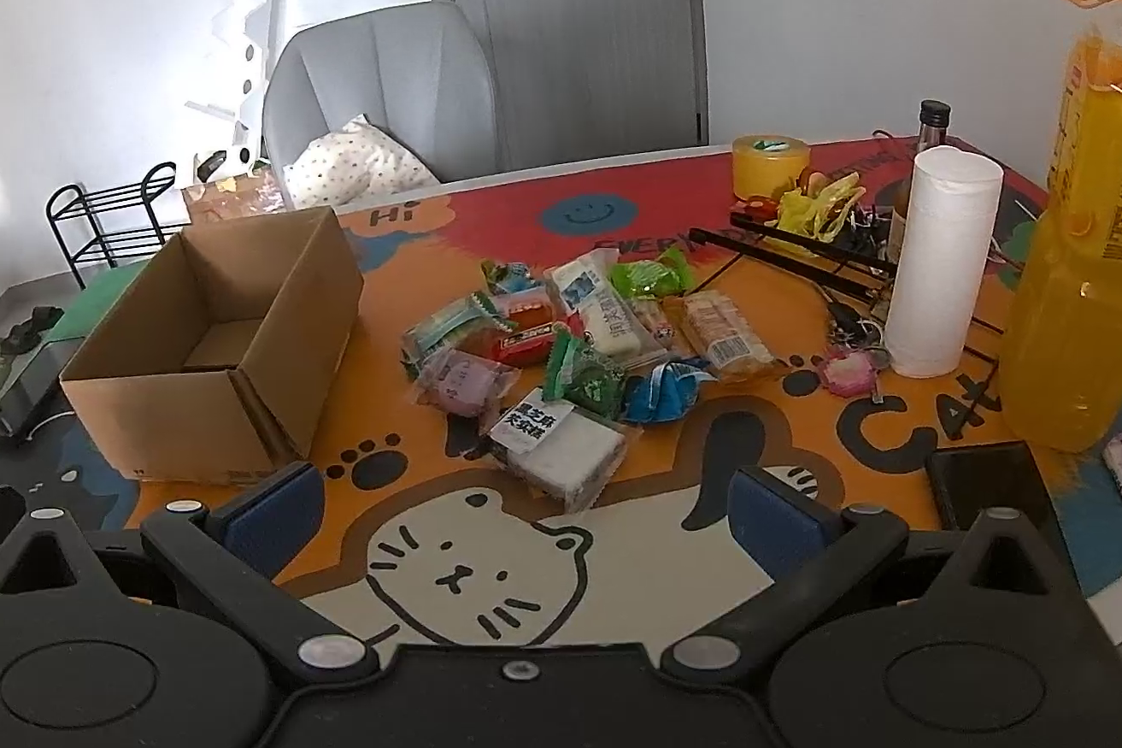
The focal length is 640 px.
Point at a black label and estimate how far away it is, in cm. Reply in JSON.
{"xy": [558, 440], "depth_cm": 35.5}
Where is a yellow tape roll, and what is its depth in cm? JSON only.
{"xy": [767, 167], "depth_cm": 56.7}
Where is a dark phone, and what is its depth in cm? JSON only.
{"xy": [989, 487], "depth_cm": 27.7}
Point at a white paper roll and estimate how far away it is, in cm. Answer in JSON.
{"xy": [938, 265], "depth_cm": 32.6}
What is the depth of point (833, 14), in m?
1.058
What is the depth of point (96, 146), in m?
2.045
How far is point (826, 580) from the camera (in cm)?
6.8
